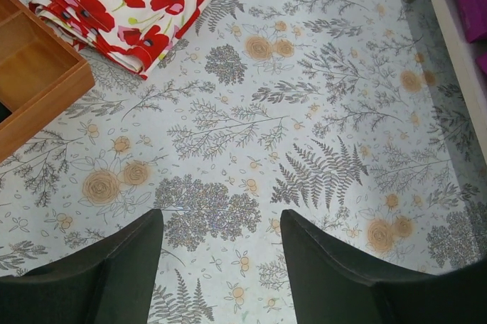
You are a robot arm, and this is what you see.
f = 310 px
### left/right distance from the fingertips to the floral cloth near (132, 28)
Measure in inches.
Something like 4 in to the left.

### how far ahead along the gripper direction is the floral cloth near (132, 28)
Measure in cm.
Something like 29 cm.

